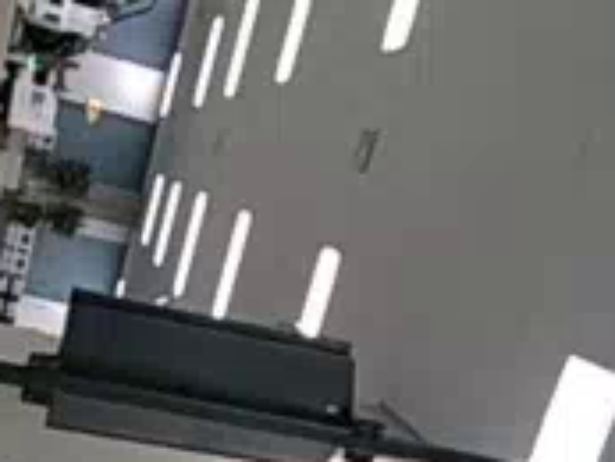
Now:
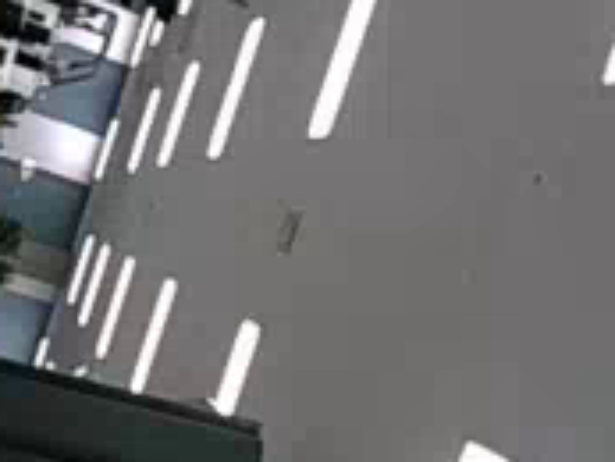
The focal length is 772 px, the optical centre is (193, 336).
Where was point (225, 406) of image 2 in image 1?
[310, 332]
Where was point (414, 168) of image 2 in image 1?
[500, 71]
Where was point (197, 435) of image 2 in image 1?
[286, 358]
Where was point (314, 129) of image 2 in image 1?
[389, 42]
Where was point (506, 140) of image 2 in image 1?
[604, 29]
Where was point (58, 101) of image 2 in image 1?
[119, 38]
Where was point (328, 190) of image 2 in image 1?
[407, 103]
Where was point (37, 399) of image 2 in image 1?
[122, 329]
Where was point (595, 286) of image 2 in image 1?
out of view
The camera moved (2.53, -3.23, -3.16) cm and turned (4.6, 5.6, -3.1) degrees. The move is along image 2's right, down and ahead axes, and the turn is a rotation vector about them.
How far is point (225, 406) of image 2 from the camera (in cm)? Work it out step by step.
In image 1: (310, 332)
Lens distortion: small
With the camera's turn undone = (310, 332) rotated by (-4.6, -5.6, 3.1) degrees = (232, 398)
Parallax in y = 398 - 406 = -8 px, too small to triangulate
Depth ~ 454.2 cm
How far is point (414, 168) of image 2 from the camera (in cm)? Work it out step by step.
In image 1: (500, 71)
Lens distortion: small
With the camera's turn undone = (500, 71) rotated by (-4.6, -5.6, 3.1) degrees = (421, 160)
Parallax in y = 160 - 168 = -8 px, too small to triangulate
Depth ~ 322.5 cm
